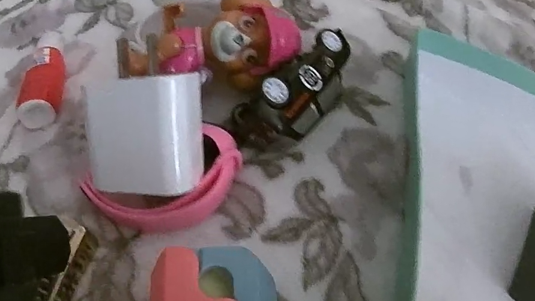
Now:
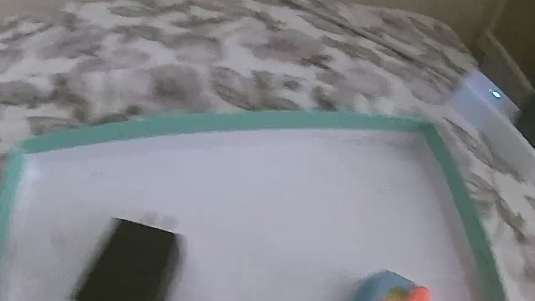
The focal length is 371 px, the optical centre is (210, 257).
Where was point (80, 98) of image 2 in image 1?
[432, 17]
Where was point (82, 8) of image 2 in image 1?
out of view
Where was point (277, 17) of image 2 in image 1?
out of view
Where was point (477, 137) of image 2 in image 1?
out of view
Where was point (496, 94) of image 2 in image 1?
out of view
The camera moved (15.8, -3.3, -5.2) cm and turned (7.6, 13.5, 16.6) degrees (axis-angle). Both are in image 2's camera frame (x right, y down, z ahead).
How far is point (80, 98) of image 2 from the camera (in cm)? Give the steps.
Same point in image 1: (432, 17)
Lens distortion: too large to triangulate
Depth ≈ 26.6 cm
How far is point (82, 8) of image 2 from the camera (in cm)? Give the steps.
Same point in image 1: out of view, so can't triangulate
Depth ≈ 34.3 cm
